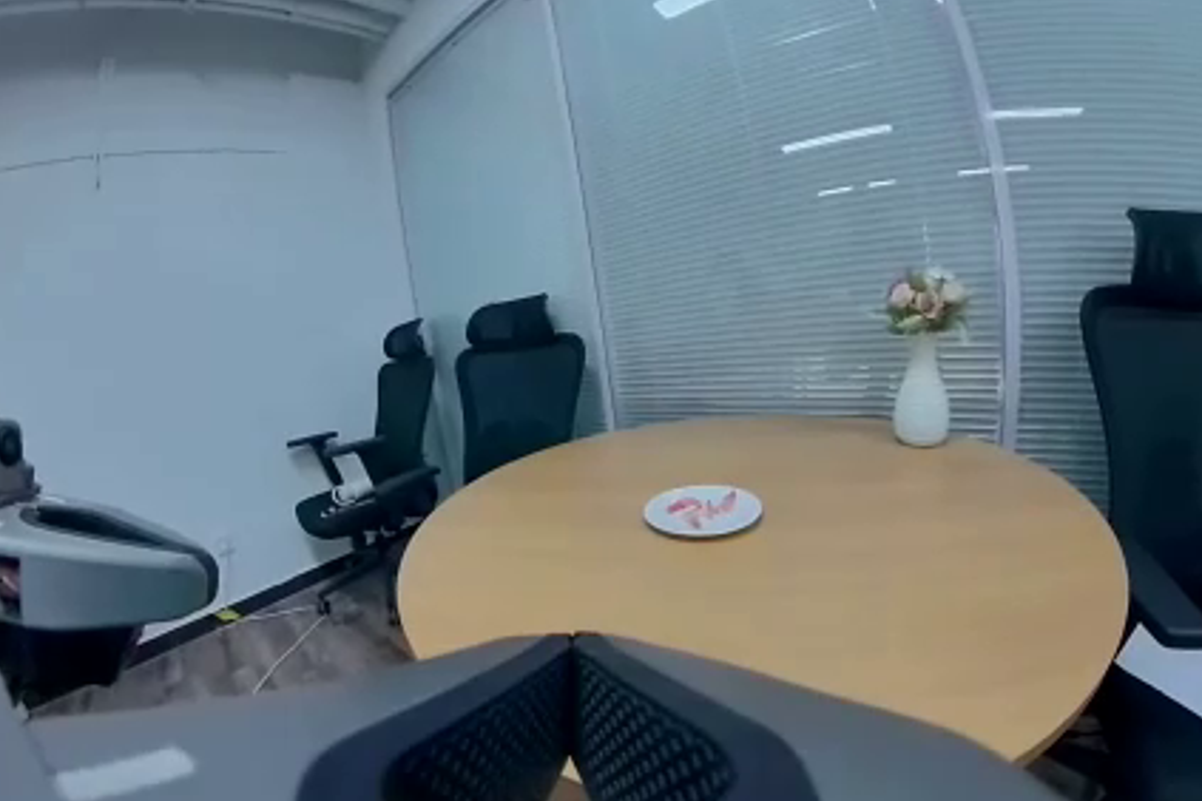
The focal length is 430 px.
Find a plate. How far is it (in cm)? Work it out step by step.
Pixel: (703, 512)
Edges: (643, 512), (760, 512)
Apparent size = 760 - 643 = 117 px
Actual size ≈ 15.0 cm
Depth = focal length × actual size / apparent size = 430 × 15.0 / 117 = 55.1 cm
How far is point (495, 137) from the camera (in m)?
1.421
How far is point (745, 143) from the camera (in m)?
0.914
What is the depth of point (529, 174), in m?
1.361
